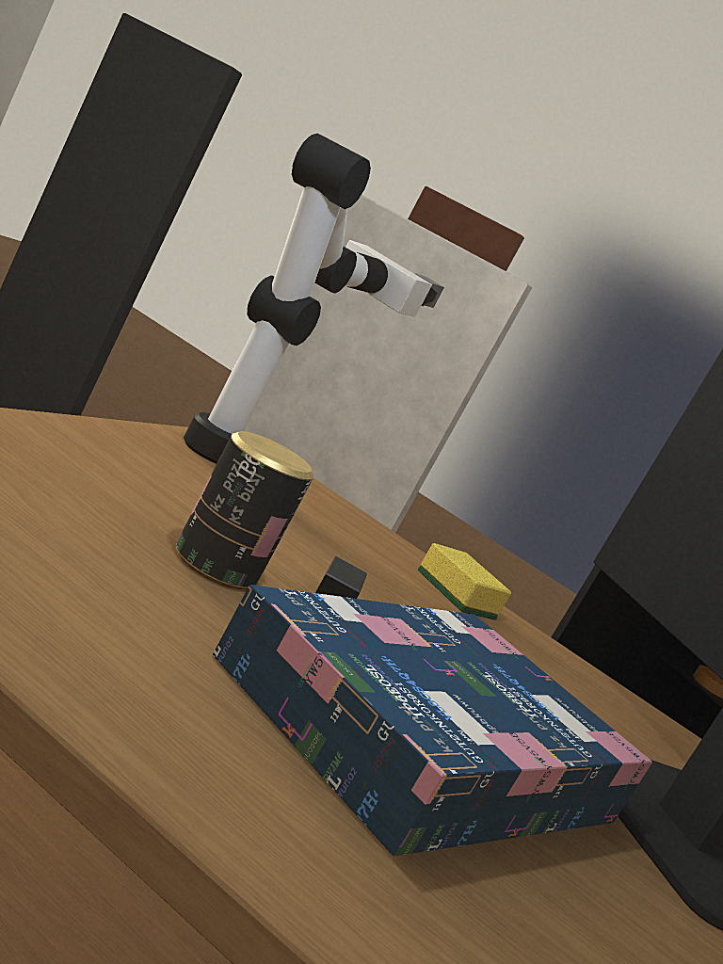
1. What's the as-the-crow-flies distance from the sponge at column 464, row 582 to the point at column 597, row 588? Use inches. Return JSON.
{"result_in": 35.9}
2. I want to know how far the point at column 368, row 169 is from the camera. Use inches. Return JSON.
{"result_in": 42.9}
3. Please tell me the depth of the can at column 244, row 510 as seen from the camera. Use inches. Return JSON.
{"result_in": 33.0}
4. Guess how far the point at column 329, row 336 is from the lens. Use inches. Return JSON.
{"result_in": 124.1}
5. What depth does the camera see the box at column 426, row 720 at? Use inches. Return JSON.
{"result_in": 25.9}
